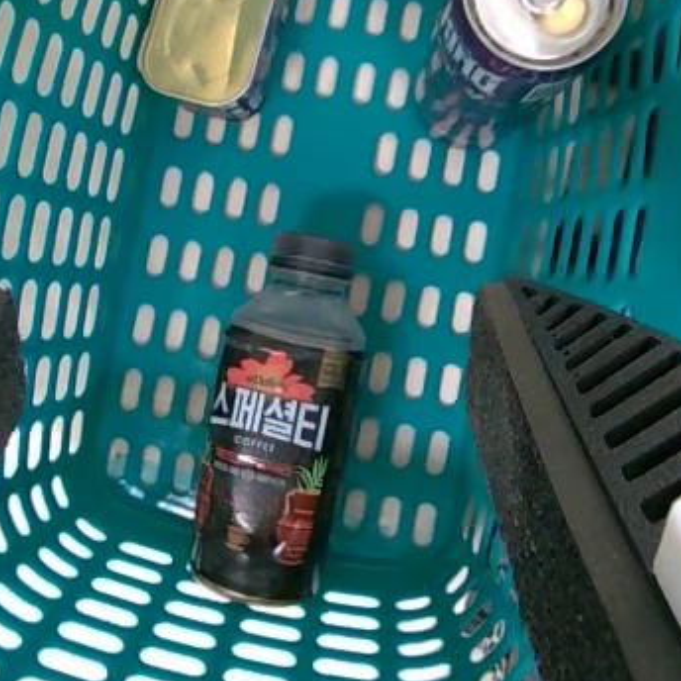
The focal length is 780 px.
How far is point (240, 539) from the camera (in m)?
0.332
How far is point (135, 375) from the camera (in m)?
0.410
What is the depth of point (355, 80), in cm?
41.0
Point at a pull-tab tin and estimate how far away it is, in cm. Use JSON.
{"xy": [220, 4], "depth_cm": 36.6}
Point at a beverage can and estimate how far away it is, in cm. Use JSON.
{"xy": [539, 2], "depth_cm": 25.4}
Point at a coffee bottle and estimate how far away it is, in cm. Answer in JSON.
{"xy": [282, 442], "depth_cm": 33.2}
